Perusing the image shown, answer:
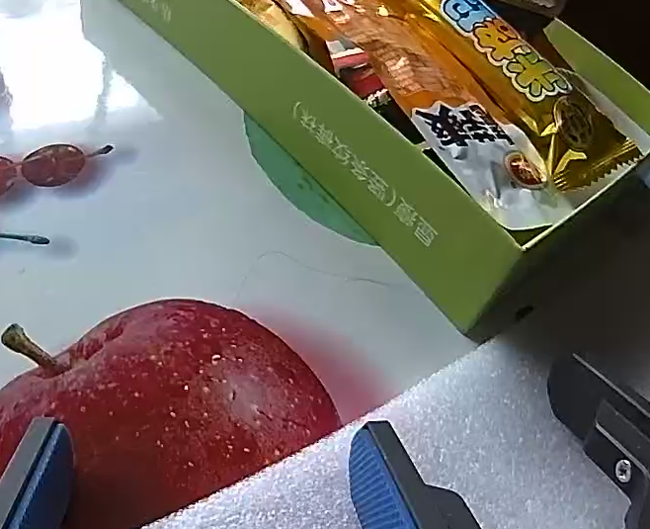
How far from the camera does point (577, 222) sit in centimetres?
17.0

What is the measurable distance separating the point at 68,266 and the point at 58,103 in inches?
2.81

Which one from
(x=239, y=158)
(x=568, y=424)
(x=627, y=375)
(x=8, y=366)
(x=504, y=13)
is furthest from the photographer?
(x=504, y=13)

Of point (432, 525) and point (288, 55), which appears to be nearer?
point (432, 525)

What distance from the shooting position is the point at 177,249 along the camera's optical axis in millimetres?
159

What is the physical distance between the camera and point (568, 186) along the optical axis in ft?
0.599

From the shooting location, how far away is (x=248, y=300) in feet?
0.510

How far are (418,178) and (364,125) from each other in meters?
0.021

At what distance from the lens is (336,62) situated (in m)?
0.178

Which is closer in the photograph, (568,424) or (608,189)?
(568,424)

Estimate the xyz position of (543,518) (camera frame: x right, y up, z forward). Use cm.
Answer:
(5.4, -5.8, 12.9)

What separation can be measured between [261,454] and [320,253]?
6.3cm

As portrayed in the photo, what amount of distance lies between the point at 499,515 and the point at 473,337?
5.4 centimetres

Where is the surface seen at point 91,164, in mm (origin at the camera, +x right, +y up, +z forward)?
(-69, 31, 171)

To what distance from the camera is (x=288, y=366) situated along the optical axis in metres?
0.146

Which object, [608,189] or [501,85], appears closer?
[608,189]

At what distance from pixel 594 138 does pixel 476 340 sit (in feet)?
0.264

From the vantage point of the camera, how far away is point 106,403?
0.416 feet

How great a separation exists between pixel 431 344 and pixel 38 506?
0.354 ft

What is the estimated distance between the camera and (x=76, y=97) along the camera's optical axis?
190 mm

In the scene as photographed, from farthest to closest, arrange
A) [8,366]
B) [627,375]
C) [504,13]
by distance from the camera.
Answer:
[504,13] → [627,375] → [8,366]

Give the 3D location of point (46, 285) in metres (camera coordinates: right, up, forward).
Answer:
(-0.070, -0.005, 0.141)

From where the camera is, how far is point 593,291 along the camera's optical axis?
0.602 feet
